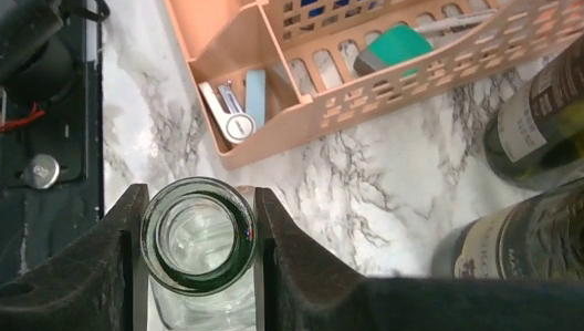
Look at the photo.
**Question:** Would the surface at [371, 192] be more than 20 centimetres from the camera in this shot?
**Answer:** Yes.

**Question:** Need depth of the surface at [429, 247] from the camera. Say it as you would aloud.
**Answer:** Thirty-eight centimetres.

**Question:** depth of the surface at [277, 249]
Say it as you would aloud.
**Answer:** Ten centimetres.

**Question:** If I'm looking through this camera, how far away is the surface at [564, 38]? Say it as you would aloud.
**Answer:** Thirty-nine centimetres.

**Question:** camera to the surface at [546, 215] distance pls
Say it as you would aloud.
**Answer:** Twenty-two centimetres.

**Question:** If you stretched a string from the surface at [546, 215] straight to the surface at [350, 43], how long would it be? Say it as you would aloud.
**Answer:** Twenty-four centimetres.

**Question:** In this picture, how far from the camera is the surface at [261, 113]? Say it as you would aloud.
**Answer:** Thirty-seven centimetres.

